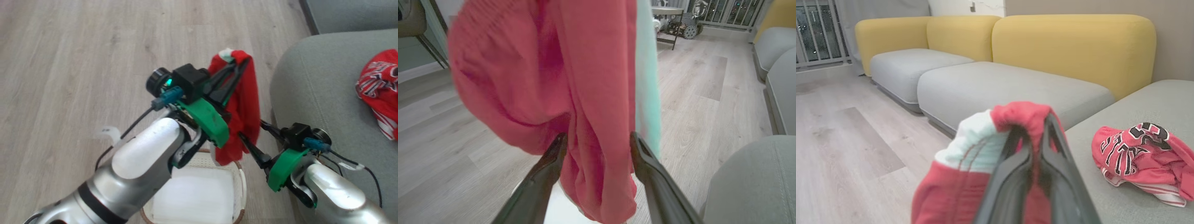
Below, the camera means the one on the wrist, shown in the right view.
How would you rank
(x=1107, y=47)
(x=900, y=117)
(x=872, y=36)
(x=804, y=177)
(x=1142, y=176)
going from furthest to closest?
(x=872, y=36) → (x=900, y=117) → (x=804, y=177) → (x=1107, y=47) → (x=1142, y=176)

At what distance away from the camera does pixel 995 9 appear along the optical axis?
233.0cm

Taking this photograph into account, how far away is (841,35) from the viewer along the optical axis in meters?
3.402

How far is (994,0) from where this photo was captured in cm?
230.7

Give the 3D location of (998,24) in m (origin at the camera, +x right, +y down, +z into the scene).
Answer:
(0.018, -0.679, 1.943)

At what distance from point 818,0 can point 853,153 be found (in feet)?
8.621

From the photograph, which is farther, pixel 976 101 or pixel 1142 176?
pixel 976 101

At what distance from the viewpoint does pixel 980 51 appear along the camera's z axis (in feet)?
6.871

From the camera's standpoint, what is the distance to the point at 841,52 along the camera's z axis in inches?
136.90

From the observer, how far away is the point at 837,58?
3483mm

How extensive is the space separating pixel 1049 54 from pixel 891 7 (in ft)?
8.640

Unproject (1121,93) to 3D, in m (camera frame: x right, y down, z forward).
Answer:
(0.626, -0.091, 1.173)

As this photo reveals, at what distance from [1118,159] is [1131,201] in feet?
0.300

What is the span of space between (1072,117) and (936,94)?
87.3 cm

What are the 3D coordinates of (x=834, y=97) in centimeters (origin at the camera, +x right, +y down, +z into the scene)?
(-146.2, -14.5, 259.0)

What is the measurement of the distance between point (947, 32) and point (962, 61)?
70.0 cm

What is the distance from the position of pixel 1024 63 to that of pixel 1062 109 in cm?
84.3

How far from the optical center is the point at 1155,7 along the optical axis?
3.871 feet

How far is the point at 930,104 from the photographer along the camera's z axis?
1.649 metres

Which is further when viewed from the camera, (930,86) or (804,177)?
(930,86)

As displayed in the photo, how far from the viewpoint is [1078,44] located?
4.322 ft

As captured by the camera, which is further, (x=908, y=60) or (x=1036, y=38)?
(x=908, y=60)

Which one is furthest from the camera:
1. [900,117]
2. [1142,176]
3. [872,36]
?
[872,36]
